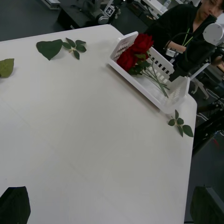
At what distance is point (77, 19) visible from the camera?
216.5 centimetres

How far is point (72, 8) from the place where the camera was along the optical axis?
7.572ft

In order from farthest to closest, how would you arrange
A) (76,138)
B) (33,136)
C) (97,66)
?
(97,66), (76,138), (33,136)

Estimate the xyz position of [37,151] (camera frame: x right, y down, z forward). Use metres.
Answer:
(-0.159, 0.085, 0.396)

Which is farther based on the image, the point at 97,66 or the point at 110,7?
the point at 110,7

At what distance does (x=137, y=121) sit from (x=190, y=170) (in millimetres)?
1642

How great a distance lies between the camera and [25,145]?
389mm

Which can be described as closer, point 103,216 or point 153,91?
point 103,216

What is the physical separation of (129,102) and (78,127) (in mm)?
268

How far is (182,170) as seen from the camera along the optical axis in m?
0.628

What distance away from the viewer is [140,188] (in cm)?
48.9

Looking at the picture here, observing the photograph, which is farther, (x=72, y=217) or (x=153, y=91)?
(x=153, y=91)

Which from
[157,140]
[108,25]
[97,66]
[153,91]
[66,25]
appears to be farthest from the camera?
[66,25]

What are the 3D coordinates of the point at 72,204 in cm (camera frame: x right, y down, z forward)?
(-7.9, 18.3, 37.3)

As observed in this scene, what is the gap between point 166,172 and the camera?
1.900 feet

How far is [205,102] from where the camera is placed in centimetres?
349.7

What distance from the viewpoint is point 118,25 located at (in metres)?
3.392

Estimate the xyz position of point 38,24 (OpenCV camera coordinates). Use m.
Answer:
(-0.832, -0.992, 1.999)

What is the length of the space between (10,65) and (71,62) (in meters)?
0.222

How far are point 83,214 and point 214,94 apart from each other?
449.4cm

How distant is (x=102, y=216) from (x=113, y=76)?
0.508 meters

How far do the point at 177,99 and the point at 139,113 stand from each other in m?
0.199

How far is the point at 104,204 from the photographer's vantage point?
40.9cm
